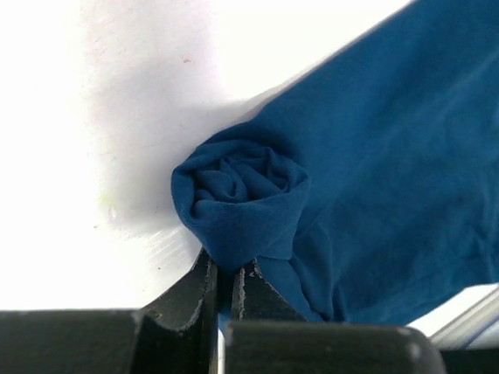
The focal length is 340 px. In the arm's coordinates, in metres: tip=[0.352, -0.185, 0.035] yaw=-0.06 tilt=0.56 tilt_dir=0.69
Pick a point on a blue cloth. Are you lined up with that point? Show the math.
Blue cloth: at (366, 188)
Going straight down, the gripper lands at: (213, 225)
Gap right in the image ≈ 0.095 m
Gap up in the image ≈ 0.003 m
Image right, in the arm's axes = (cos(yaw), sin(yaw)) = (cos(-0.06), sin(-0.06)) = (0.998, -0.060)
Image up, in the arm's axes = (-sin(yaw), cos(yaw)) = (0.060, 0.998)
Move = gap right · image right + gap up · image up = 0.095 · (0.998, -0.060) + 0.003 · (0.060, 0.998) = (0.095, -0.003) m
New position = tip + move = (0.352, -0.185) + (0.095, -0.003) = (0.447, -0.188) m
Length of the move = √(0.095² + (-0.003)²) = 0.095 m
Lined up (within 0.02 m)? 0.095 ≥ 0.02, so no
